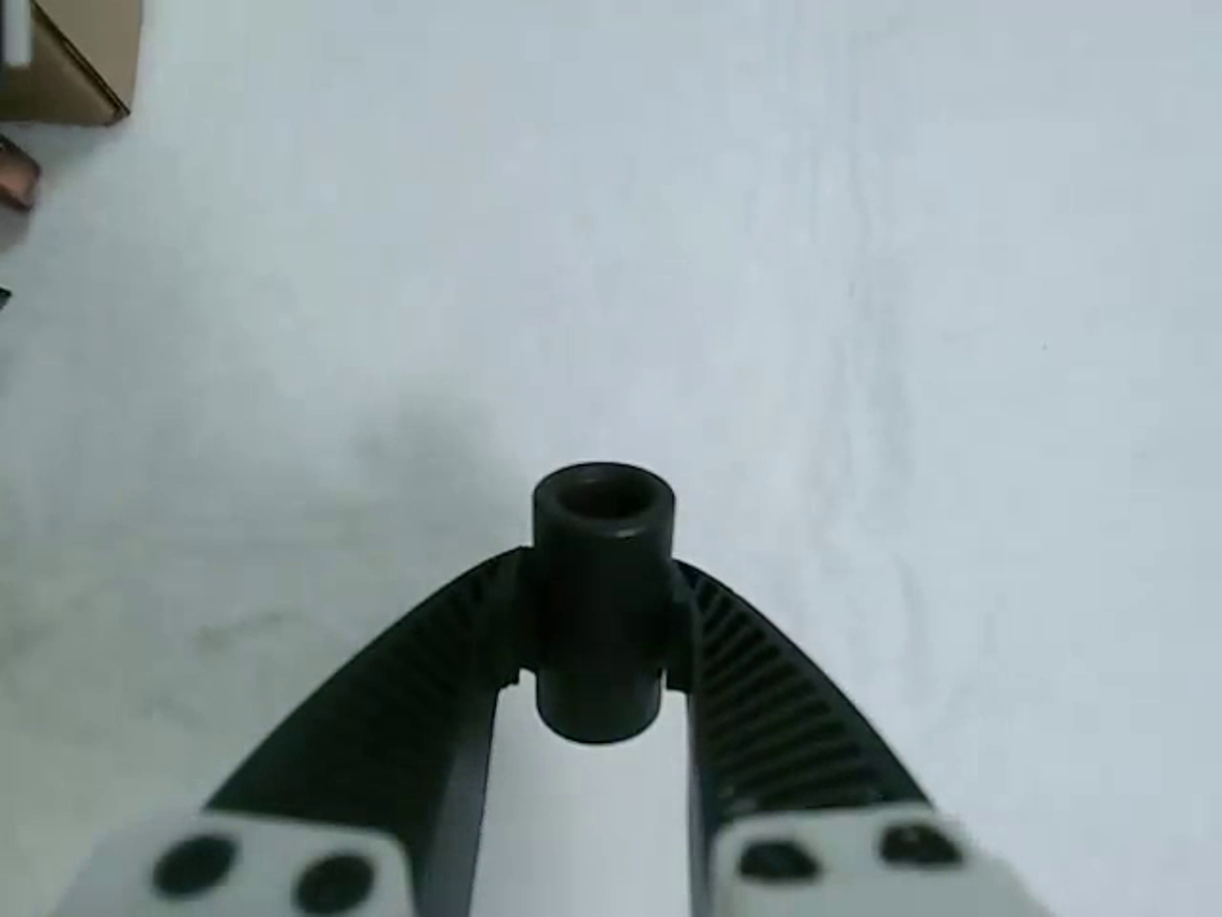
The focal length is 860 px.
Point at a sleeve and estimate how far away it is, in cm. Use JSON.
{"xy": [606, 526], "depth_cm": 11.4}
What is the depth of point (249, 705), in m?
0.163
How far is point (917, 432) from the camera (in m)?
0.181
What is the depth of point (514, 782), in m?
0.164
